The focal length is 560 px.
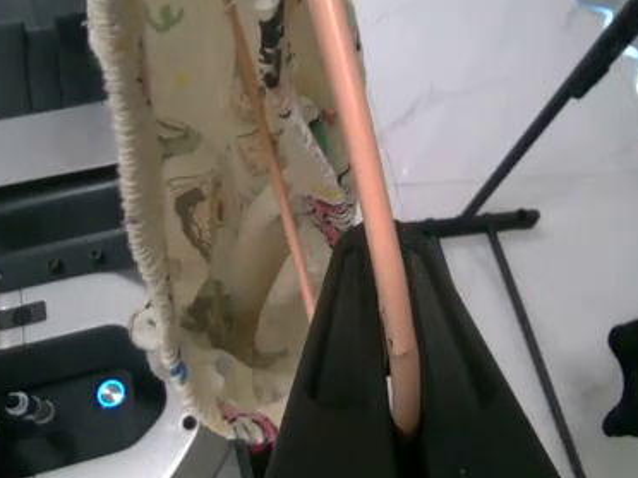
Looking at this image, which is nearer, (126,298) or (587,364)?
(126,298)

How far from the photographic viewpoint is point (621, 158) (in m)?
1.40

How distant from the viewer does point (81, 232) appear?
356 mm

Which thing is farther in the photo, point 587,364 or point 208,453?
point 587,364

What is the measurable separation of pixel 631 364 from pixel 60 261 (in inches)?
29.73

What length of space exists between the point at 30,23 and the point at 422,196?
0.98 meters

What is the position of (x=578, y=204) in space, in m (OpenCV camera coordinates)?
(0.629, -0.083, 1.320)

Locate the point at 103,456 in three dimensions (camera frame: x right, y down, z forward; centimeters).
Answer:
(-11.6, 11.8, 29.7)

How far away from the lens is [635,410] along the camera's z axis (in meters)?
0.72

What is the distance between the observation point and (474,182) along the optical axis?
129.7cm

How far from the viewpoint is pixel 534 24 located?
5.087 ft

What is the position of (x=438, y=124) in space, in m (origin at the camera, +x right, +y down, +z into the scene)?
(0.294, -0.282, 1.357)

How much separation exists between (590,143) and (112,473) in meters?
1.43

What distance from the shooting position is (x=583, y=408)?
3.581 ft

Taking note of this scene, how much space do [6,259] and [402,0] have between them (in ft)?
4.66

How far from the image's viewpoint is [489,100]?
141.4 cm

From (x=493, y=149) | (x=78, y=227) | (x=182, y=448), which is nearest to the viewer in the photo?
(x=182, y=448)

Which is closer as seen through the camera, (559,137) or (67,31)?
(67,31)

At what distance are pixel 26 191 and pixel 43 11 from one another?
138mm

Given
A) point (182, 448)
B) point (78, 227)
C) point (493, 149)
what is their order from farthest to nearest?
point (493, 149), point (78, 227), point (182, 448)

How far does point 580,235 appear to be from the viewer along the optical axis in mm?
1278

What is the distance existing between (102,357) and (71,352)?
0.67 inches

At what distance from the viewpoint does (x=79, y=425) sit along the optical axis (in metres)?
0.30
